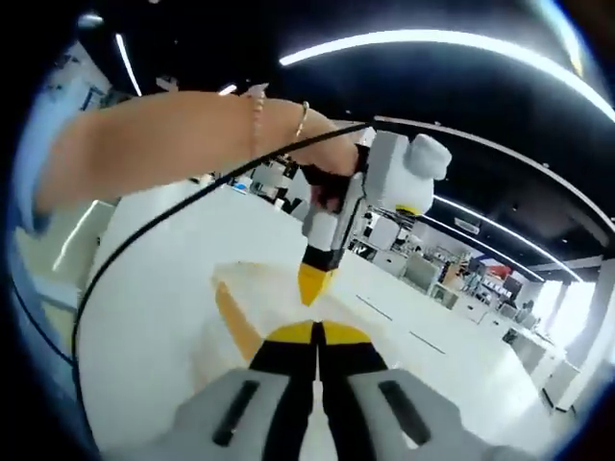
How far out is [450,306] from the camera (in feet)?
6.326

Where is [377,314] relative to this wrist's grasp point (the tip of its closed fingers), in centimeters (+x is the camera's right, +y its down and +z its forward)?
(13.2, 14.3, 32.9)

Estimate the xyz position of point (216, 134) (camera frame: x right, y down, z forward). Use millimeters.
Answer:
(-78, -76, 127)

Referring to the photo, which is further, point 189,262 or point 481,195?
point 481,195

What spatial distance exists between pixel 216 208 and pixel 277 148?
0.681 meters

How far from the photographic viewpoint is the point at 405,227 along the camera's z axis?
5.068 metres

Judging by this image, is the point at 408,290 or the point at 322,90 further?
the point at 322,90

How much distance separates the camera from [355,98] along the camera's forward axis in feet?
8.965

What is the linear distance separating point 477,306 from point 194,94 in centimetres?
280.3

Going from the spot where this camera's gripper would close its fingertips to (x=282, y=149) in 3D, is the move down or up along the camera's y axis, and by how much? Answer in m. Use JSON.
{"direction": "up", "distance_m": 0.124}

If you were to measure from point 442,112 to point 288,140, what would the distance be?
3024 millimetres

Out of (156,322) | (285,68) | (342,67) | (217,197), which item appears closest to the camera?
(156,322)

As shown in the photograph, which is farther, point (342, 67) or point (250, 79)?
point (250, 79)

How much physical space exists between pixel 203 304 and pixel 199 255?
0.471 ft

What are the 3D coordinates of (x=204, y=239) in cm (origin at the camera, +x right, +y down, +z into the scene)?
(-26.3, 1.3, 41.2)

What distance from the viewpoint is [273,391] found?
47 mm

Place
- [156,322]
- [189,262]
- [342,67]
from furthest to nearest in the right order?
[342,67]
[189,262]
[156,322]

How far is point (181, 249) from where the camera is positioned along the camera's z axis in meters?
0.316

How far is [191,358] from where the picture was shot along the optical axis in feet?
0.451

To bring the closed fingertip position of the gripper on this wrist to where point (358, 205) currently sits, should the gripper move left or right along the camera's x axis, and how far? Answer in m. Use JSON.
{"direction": "right", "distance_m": 0.028}

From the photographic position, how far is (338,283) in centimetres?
56.4

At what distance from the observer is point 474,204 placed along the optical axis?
3.694 metres

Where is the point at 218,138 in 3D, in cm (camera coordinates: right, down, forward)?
(-7.7, -7.3, 13.0)

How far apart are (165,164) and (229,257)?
31.0 cm

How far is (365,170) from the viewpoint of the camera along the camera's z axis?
0.171 meters

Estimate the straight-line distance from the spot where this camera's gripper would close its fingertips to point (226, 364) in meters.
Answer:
0.131

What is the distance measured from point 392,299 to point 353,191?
59.0 cm
